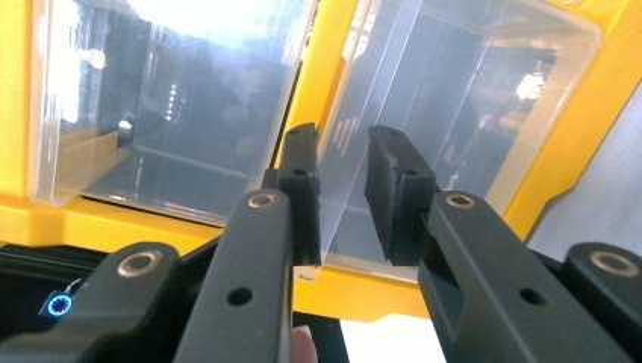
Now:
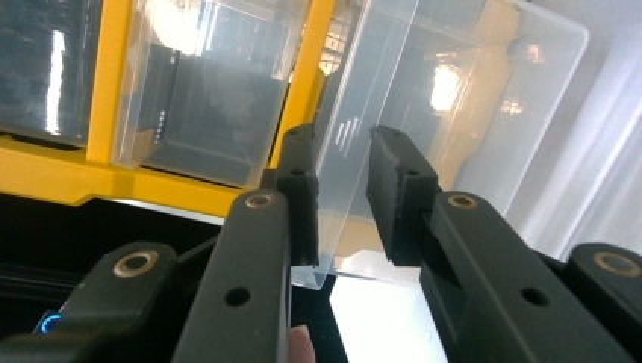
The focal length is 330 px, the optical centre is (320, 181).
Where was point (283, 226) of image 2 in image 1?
on the gripper
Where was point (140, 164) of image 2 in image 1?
[78, 193]
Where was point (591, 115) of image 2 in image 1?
out of view
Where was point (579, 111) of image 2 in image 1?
out of view
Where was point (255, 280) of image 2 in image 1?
on the gripper
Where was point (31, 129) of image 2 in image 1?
out of view
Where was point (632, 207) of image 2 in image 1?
out of view
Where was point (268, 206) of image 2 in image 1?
on the gripper
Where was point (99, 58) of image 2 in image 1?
out of view
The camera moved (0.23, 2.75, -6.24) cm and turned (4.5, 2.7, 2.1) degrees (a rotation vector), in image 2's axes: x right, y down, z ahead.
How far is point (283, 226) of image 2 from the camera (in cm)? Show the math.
Same point in image 1: it moves with the camera, so can't triangulate
Depth: about 7.2 cm
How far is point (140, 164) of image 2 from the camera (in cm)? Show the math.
Same point in image 1: (78, 193)
Lens distortion: small
Without the rotation = (78, 193) rotated by (-4.5, -2.7, -2.1) degrees = (52, 230)
Disparity in x = 52 - 140 = -88 px
Pixels from centre = 52 - 320 = -268 px
Depth = (focal length * move right - pixels from centre * move ahead) / disparity = (330 * 0.23 - (-268) * (-6.24)) / (-88) = (75.9 - 1672.32) / (-88) = -1596.42 / (-88) = 18.1 cm
